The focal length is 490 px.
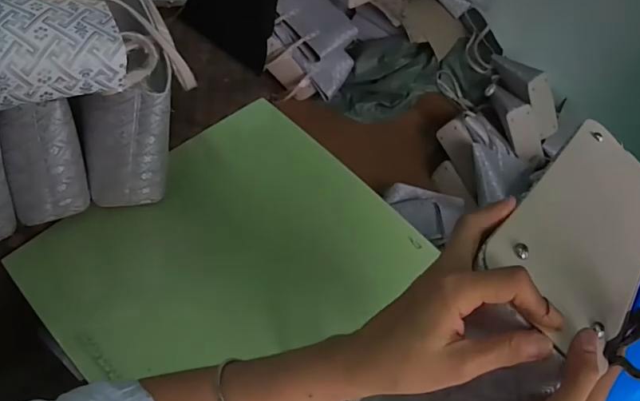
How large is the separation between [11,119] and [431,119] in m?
1.854

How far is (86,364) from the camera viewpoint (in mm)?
600

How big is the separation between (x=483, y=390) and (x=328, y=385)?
0.115 metres

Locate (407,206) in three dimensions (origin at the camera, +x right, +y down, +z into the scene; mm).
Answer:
(325, 20, 1805)

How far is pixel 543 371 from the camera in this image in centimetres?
27.9

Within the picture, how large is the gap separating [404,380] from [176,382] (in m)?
0.166

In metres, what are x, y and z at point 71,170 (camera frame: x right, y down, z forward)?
(-0.334, -0.043, 0.604)

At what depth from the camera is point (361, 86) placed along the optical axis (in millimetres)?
2188

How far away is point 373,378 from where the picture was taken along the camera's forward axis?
0.907 feet

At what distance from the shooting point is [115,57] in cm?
45.0

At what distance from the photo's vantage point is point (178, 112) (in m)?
0.884

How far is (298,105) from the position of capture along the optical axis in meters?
2.153

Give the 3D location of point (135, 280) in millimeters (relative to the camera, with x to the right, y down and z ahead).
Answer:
(-278, 122, 701)

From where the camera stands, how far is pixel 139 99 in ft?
1.812

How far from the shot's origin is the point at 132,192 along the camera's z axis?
708 mm
